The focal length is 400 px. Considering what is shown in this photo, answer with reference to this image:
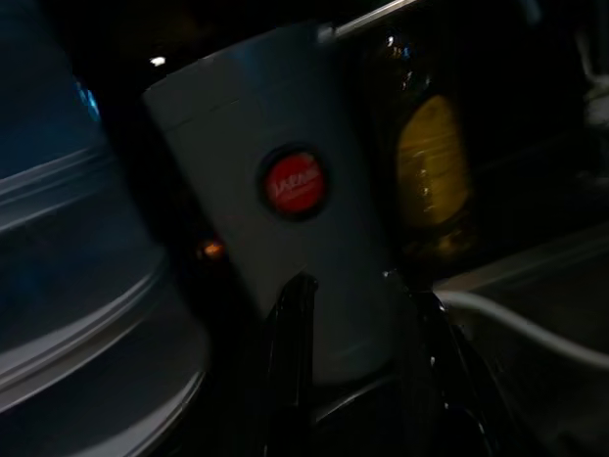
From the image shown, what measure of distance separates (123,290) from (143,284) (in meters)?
0.015

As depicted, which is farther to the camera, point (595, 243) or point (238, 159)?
point (595, 243)

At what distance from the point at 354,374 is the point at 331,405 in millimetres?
28

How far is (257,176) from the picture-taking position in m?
0.245

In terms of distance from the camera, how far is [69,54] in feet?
1.152

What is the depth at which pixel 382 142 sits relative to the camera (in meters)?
0.412

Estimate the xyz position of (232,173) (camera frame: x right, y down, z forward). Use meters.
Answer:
(-0.045, -0.035, 0.250)

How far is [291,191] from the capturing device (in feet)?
0.809

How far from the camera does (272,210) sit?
0.828ft

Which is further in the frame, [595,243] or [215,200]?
[595,243]

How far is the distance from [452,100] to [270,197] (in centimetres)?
24.0

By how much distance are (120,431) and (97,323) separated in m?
0.098

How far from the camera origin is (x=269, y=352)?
76 millimetres

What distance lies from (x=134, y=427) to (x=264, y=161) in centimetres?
23.4

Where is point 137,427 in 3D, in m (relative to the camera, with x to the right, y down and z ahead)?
(-0.130, 0.154, 0.308)

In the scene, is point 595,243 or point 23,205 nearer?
point 23,205

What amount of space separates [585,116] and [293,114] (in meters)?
0.383

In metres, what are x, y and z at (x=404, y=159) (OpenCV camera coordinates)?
(0.102, -0.070, 0.404)

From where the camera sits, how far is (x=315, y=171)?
0.810ft

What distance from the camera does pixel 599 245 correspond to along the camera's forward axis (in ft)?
1.283

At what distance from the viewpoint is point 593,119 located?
433 mm
